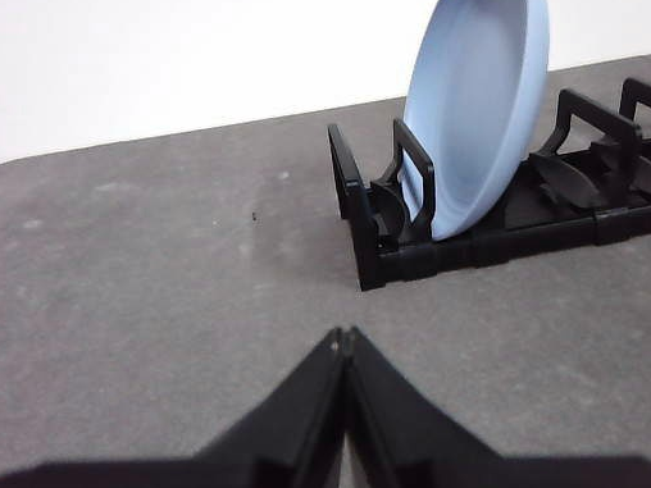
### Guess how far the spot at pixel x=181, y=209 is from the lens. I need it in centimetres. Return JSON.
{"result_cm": 54.3}

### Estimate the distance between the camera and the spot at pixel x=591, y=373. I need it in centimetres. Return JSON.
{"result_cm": 29.4}

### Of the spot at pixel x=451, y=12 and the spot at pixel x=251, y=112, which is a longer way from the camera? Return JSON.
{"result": "spot at pixel x=251, y=112"}

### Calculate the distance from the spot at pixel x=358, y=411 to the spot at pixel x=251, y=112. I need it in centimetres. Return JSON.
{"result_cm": 69.3}

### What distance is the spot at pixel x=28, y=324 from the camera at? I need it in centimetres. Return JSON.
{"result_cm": 40.9}

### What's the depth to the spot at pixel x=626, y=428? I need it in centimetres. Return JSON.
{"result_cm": 26.2}

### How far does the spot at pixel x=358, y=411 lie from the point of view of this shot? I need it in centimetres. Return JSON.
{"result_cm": 10.1}

